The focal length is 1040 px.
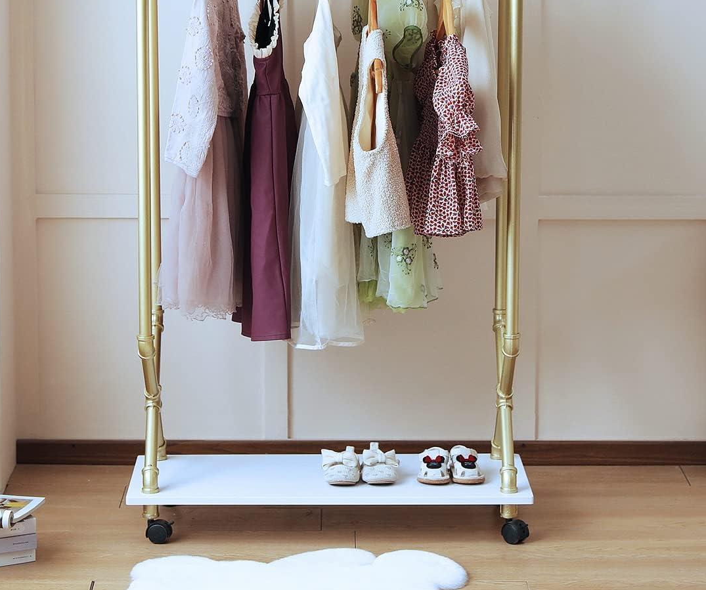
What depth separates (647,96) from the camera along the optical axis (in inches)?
106

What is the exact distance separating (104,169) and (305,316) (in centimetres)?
79

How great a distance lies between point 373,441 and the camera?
9.04 feet

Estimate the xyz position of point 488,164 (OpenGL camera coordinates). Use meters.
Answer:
(0.29, 0.28, -2.21)

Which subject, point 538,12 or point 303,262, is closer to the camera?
point 303,262

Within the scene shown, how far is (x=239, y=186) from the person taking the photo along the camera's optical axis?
2.34m

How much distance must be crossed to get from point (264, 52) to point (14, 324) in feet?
3.46

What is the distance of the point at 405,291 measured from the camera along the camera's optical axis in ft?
7.28

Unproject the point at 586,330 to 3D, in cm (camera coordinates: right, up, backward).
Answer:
(62, -9, -278)

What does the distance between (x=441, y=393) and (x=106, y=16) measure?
132 centimetres

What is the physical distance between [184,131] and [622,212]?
1.21m

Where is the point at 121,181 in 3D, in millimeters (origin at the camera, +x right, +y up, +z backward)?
(-607, 297, -2681)

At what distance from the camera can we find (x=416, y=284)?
7.34ft

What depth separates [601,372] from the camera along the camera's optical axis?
9.20 ft

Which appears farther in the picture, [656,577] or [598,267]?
[598,267]

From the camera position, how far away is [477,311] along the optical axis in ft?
9.06

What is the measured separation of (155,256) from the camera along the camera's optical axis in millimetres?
2260

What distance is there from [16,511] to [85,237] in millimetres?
810

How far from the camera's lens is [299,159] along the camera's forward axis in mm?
2264

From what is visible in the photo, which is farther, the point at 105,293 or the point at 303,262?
the point at 105,293
